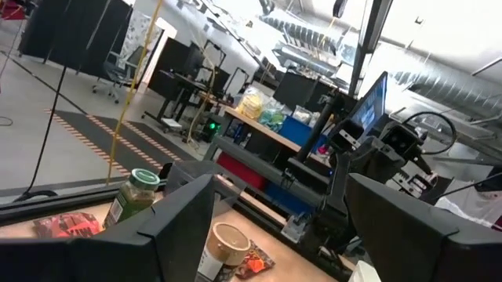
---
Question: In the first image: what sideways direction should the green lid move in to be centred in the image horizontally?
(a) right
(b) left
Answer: (a) right

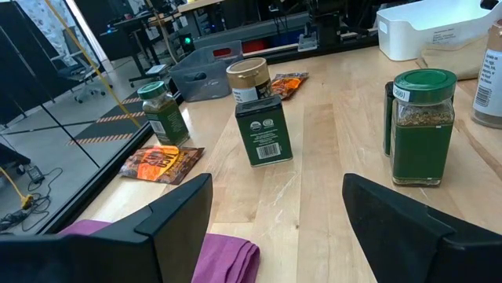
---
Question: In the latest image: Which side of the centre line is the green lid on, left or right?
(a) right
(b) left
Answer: (a) right

